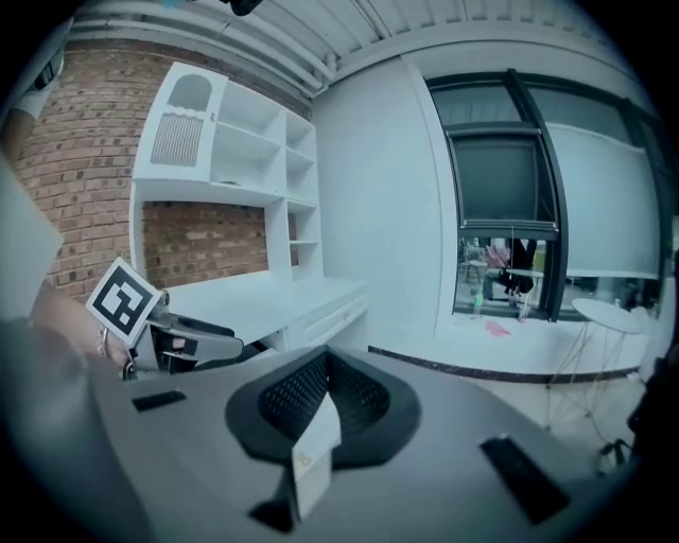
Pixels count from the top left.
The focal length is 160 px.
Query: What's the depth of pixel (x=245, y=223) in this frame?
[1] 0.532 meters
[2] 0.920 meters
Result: 2
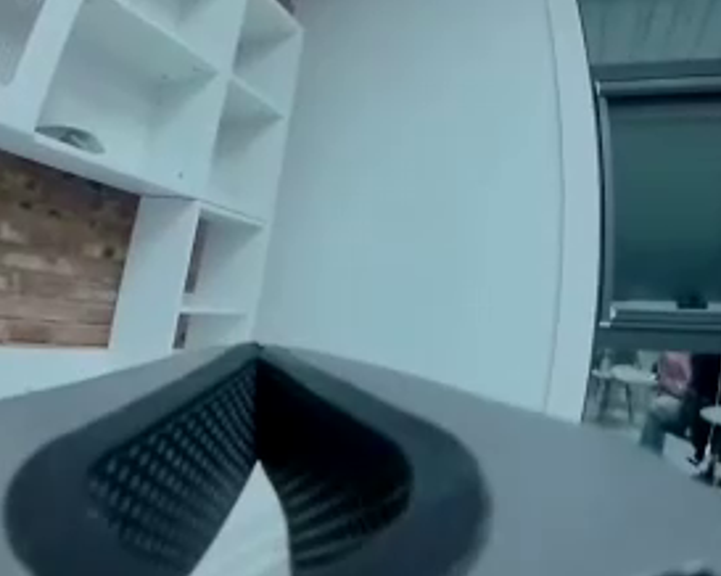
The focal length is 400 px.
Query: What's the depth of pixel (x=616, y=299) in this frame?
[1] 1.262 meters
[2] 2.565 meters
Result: 1
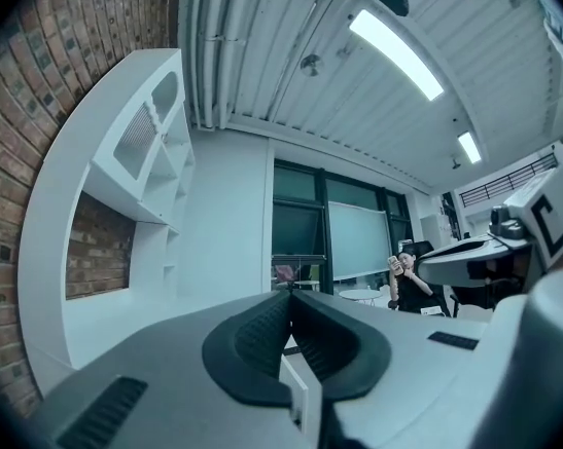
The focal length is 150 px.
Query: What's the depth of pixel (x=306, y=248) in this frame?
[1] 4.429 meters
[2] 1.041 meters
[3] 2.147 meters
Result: 3
